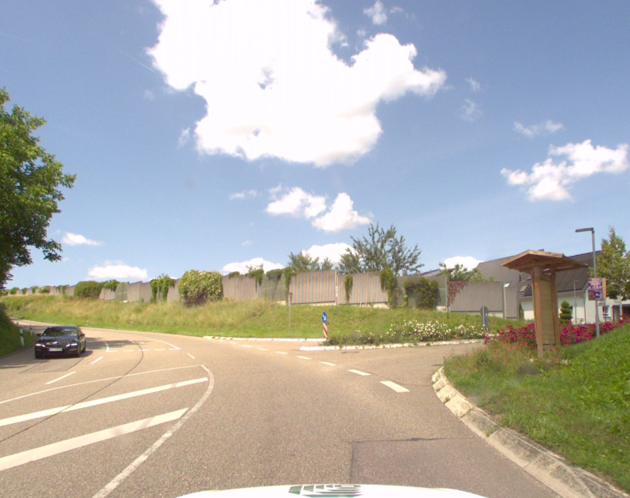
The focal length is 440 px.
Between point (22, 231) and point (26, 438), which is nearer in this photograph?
point (26, 438)

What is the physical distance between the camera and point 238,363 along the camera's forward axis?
15830mm

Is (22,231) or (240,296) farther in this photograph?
(240,296)

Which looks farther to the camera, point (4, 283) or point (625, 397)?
point (4, 283)

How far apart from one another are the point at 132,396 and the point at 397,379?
5904 millimetres

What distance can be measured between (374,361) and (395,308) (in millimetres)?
23018

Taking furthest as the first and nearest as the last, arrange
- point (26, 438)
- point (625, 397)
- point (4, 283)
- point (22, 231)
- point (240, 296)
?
point (240, 296) → point (4, 283) → point (22, 231) → point (26, 438) → point (625, 397)

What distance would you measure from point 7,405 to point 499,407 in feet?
29.9

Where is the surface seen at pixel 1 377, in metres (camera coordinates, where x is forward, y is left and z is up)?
(13.17, 9.62, -3.89)

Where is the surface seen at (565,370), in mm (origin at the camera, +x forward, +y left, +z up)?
(8319, -4891, -2348)

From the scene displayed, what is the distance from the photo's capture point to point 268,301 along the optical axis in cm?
4325

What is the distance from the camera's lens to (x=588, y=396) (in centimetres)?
583

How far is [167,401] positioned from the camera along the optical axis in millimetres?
8212

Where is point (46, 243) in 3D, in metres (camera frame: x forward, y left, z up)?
(26.94, 16.10, 0.22)

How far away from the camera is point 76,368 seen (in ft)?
50.6

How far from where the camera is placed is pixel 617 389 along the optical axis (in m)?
5.73

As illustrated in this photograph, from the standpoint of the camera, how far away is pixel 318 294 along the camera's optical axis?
1615 inches

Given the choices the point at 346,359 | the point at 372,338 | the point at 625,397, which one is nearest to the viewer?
the point at 625,397

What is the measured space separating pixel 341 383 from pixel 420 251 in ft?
117

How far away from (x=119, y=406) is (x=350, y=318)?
28.9m

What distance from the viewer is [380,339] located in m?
21.9

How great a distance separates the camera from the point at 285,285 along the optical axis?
42927 mm

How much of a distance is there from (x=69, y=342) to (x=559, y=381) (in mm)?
20284
